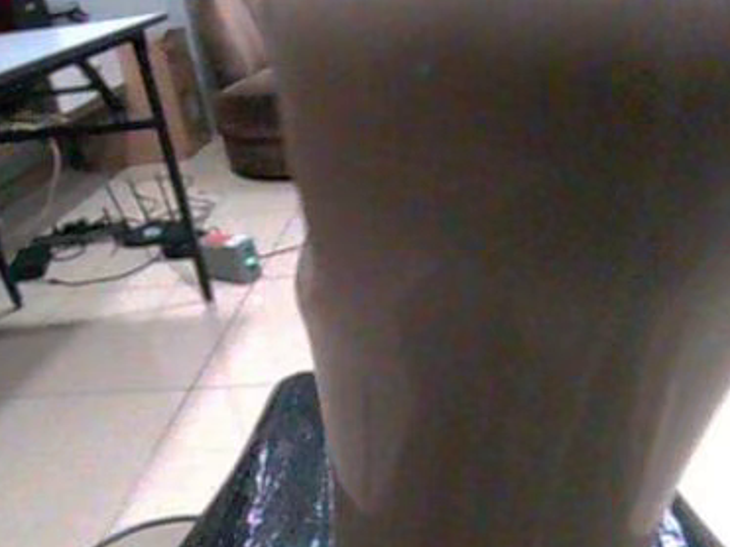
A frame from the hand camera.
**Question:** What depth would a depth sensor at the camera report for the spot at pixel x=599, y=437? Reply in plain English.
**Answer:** Somewhere near 6.0 cm.

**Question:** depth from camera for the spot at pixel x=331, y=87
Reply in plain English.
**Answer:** Depth: 5.8 cm.

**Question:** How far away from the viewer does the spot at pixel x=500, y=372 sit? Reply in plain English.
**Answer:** Its depth is about 5.6 cm.

